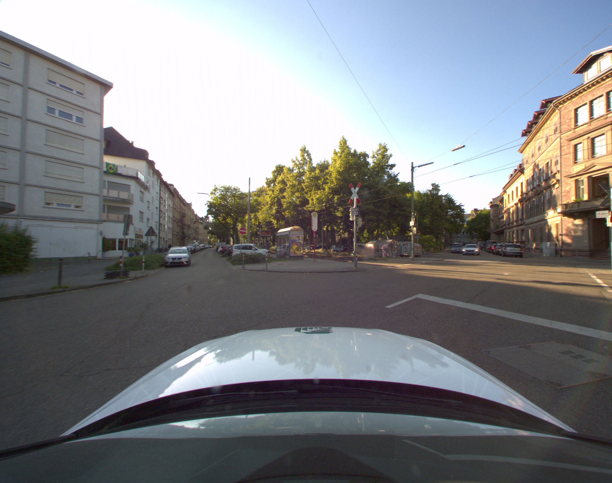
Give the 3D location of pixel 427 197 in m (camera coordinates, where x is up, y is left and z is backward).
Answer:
(8.55, -23.45, -45.99)

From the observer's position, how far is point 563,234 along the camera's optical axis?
24.6 meters

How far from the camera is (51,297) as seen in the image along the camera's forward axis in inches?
261

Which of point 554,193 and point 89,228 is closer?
point 89,228

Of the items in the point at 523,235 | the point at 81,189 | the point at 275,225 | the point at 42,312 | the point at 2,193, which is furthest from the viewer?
the point at 275,225

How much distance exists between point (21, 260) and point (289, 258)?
15.8 m

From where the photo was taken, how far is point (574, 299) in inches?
226

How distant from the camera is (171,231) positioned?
60.9 metres

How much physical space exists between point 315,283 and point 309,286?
764mm

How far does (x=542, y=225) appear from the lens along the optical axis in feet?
99.2

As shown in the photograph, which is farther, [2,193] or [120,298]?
[2,193]

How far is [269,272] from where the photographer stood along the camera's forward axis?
1221 centimetres

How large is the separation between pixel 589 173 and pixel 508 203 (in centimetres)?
2995

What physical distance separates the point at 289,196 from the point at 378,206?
16.9m

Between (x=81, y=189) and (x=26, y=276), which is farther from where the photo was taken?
(x=81, y=189)

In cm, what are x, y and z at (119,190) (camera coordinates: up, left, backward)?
(627, 2441, -2936)

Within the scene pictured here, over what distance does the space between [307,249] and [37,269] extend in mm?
33594

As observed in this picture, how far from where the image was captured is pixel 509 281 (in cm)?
817

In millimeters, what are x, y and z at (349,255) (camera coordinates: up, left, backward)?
(-1923, -4972, -29075)

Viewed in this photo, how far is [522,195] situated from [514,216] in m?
7.58

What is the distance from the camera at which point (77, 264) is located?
19109 mm

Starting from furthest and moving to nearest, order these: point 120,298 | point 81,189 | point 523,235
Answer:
1. point 523,235
2. point 81,189
3. point 120,298

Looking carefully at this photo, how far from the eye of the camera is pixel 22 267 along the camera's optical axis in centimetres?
1255
